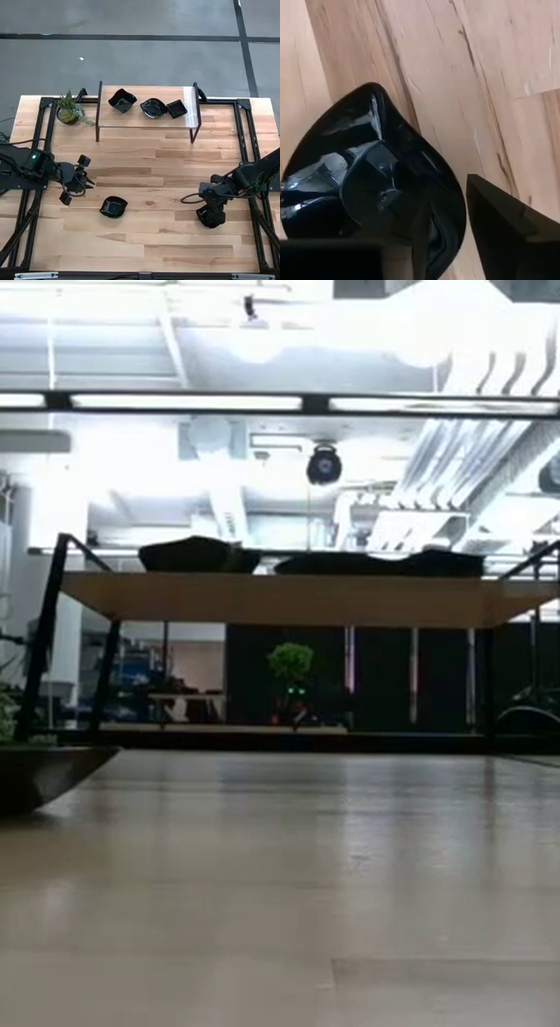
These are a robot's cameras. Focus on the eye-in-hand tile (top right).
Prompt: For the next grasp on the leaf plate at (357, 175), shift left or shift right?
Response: left

